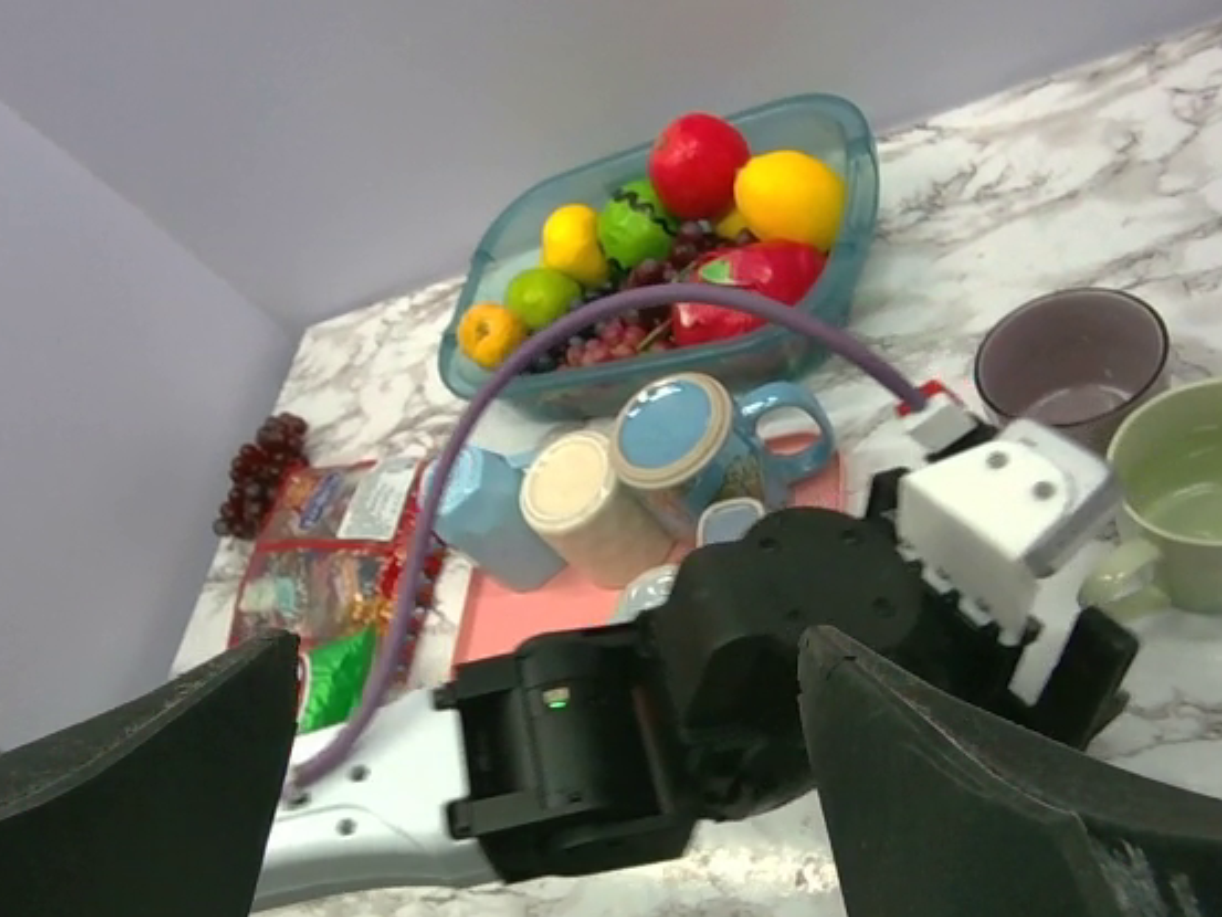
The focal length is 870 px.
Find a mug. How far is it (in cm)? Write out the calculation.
Position in the image: (1196, 458)
Opposite edges: (1180, 387), (1180, 608)
Apparent size = 608 - 387 = 221 px
Actual size ~ 11.0 cm
Depth = focal length * actual size / apparent size = 870 * 11.0 / 221 = 43.3 cm
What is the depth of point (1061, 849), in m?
0.07
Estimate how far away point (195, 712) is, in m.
0.11
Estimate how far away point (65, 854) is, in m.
0.08
